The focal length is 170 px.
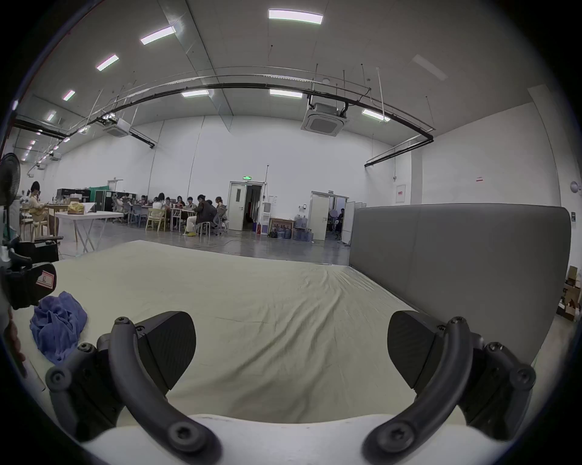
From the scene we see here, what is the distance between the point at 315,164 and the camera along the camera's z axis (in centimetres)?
719.6

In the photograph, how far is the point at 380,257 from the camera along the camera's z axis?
0.983 metres

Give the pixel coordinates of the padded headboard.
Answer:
(456,267)

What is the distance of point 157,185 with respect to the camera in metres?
6.361

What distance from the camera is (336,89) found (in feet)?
13.313

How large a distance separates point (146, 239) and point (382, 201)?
368.39 inches

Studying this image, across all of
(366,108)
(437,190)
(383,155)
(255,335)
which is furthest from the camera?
(383,155)

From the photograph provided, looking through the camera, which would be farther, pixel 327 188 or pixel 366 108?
pixel 327 188

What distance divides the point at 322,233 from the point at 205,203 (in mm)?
4985

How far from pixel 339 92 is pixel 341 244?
576.3cm

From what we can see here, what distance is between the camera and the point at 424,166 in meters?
6.120

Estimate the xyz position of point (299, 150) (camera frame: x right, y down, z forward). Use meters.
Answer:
(0.385, -3.625, 7.044)

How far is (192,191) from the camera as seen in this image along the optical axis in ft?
21.915

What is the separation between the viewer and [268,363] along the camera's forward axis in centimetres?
33.5

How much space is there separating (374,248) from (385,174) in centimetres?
833.8

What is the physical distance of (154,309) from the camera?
42.3 centimetres

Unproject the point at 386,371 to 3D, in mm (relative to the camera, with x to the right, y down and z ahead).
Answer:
(243, 355, 300)

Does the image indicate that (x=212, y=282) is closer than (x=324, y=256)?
Yes
